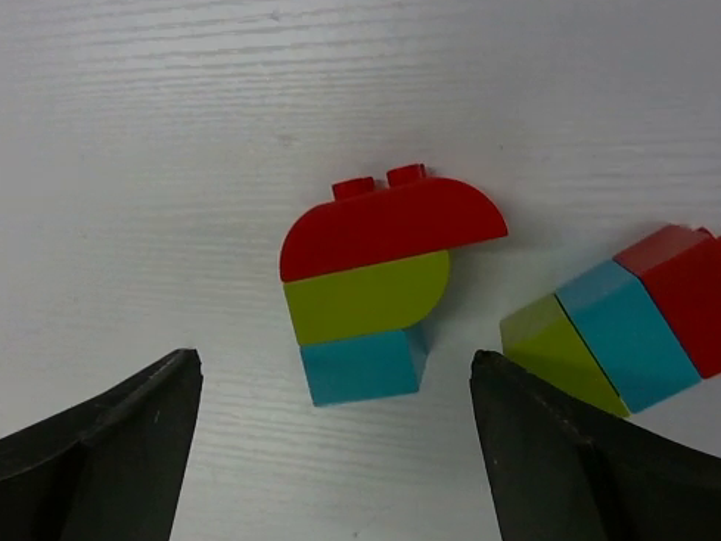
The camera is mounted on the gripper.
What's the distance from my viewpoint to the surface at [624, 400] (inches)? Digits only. 6.0
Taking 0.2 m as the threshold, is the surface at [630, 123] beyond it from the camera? no
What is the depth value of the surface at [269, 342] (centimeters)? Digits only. 20.2
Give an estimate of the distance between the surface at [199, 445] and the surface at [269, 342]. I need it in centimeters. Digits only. 5.2
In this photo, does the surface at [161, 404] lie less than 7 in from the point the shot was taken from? yes
